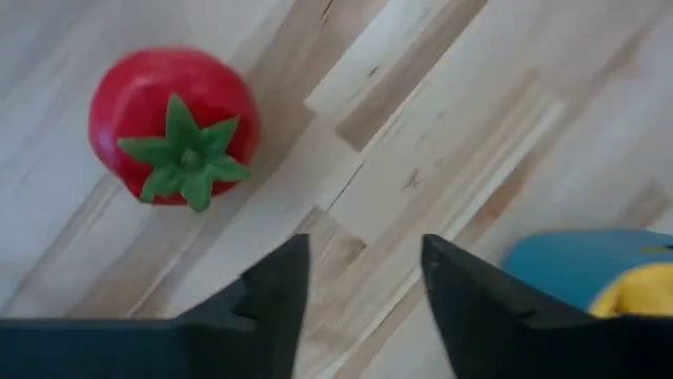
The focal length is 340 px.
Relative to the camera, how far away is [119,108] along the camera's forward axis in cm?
12.5

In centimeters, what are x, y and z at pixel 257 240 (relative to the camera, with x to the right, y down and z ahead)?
(-4.8, 2.9, 20.3)

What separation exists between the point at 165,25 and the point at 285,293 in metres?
0.164

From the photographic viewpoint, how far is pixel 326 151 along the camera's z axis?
20.0cm

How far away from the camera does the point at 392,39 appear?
19.5 cm

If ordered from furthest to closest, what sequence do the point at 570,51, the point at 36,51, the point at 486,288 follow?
the point at 570,51, the point at 36,51, the point at 486,288

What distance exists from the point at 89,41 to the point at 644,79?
340 millimetres

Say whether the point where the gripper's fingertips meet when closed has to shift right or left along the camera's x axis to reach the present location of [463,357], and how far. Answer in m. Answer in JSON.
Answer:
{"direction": "right", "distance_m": 0.019}

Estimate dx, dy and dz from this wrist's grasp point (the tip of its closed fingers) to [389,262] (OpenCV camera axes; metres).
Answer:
(0.023, 0.027, 0.113)

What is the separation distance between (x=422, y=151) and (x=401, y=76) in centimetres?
4.7

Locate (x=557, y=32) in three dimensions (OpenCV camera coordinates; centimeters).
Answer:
(13.9, -10.1, 21.3)

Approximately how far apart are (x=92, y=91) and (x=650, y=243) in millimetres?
315

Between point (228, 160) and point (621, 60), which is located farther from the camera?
point (621, 60)

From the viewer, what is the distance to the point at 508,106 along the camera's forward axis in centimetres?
21.7

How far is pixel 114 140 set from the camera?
5.08 inches

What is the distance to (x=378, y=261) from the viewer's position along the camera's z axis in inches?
8.70

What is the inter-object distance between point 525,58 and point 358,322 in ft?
0.659

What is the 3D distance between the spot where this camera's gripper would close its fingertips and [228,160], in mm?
70

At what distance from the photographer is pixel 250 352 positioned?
2.12 inches

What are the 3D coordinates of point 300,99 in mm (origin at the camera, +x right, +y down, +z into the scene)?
(-22, -52, 192)

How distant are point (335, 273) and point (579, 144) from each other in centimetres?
18.9

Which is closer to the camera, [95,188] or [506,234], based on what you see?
[95,188]

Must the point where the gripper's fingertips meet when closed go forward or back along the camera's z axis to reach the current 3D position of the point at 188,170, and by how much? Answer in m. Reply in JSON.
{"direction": "forward", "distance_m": 0.024}

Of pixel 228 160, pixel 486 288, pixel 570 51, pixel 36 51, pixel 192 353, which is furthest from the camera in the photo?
pixel 570 51

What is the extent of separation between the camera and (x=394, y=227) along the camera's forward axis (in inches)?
8.60

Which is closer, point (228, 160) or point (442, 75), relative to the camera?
point (228, 160)

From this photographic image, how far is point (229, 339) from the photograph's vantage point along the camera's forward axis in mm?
46
